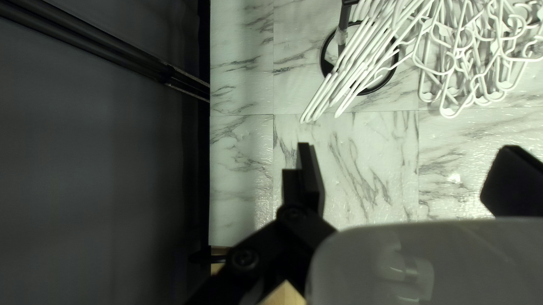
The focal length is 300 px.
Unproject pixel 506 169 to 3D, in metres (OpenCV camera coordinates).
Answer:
(0.104, 0.004, 0.137)

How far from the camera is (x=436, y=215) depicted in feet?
2.05

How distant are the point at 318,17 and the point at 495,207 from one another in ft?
2.11

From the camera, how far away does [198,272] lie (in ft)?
2.58

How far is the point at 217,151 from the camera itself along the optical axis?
2.434ft

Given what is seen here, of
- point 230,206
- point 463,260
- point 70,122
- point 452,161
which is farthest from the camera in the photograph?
point 230,206

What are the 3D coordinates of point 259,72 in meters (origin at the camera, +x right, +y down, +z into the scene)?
(-0.029, -0.204, 0.721)

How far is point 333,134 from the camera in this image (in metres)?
0.68

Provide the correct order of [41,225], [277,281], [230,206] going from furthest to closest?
[230,206] > [41,225] > [277,281]

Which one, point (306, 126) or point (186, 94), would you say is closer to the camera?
point (306, 126)

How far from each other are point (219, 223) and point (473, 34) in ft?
2.19

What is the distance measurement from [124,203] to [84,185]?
0.10 m

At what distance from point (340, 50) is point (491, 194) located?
0.59 metres

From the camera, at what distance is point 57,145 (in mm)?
487

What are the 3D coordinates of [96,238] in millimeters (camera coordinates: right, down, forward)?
(-310, 138, 549)

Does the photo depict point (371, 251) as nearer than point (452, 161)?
Yes

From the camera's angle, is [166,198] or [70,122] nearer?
[70,122]

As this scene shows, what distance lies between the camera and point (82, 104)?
0.53m

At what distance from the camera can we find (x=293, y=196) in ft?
0.40

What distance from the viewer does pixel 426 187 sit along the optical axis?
63.1 centimetres

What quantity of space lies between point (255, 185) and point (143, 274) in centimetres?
30.5

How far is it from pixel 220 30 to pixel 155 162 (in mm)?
349

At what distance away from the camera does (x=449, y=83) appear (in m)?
0.62
